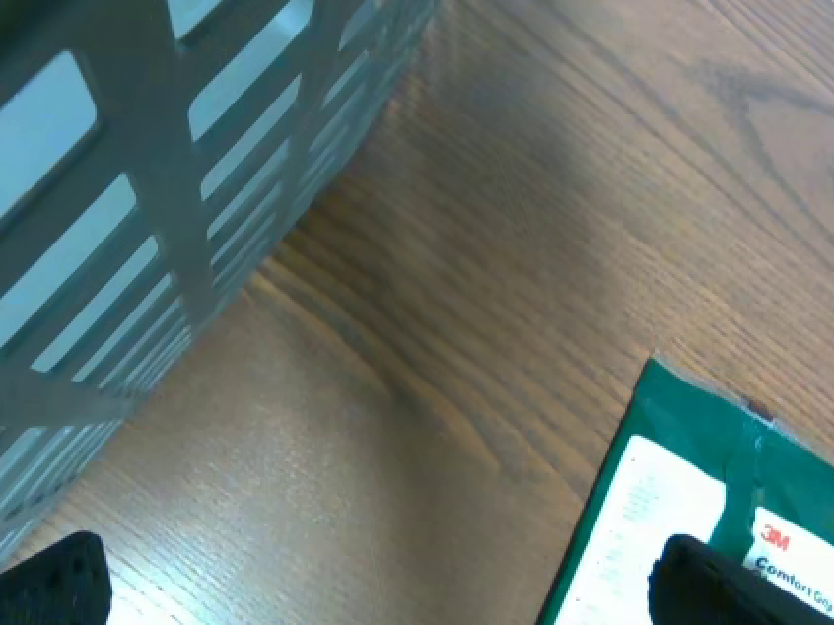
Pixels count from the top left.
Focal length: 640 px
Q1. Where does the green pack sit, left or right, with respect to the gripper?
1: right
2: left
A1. 1: right

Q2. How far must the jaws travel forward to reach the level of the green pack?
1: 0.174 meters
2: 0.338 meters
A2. 1: 0.174 meters

